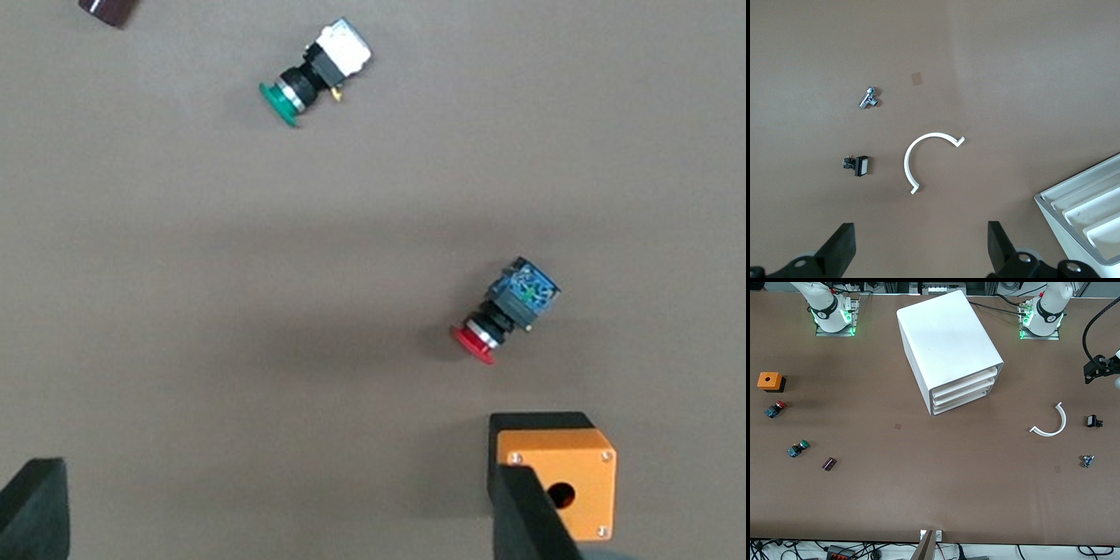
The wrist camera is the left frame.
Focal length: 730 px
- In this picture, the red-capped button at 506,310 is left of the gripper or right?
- Right.
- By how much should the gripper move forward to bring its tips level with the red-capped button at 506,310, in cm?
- 35.9 centimeters.
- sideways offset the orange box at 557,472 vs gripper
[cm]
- Right: 17.1 centimeters.
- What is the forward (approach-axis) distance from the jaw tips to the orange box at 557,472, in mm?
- 330 millimeters.
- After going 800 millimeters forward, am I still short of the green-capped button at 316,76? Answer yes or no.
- No.
